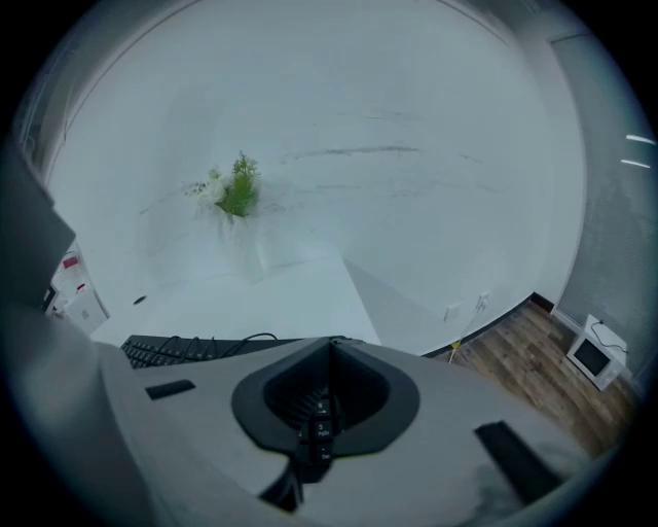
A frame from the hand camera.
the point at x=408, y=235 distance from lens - 50 cm.
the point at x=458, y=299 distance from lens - 66 cm.
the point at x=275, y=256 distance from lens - 48 cm.
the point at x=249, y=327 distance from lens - 25 cm.
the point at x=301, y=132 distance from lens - 36 cm.
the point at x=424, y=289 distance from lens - 60 cm.
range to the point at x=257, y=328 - 25 cm.
